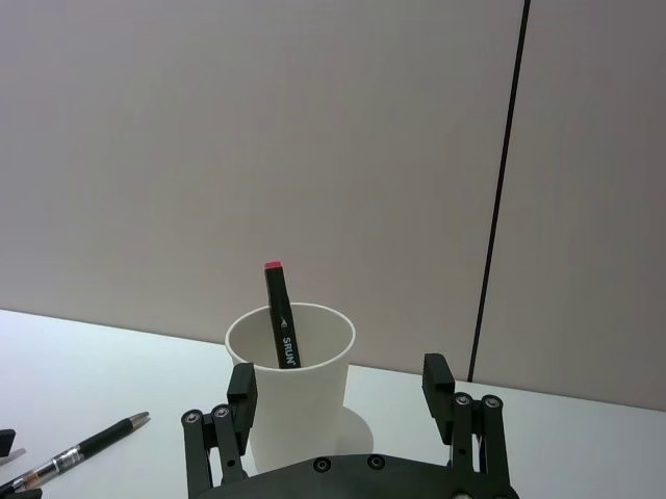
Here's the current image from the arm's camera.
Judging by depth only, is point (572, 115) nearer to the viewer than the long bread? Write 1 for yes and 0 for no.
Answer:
not in the image
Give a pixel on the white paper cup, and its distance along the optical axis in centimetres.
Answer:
(292, 399), 25.4cm
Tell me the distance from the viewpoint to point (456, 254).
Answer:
roughly 38.0cm
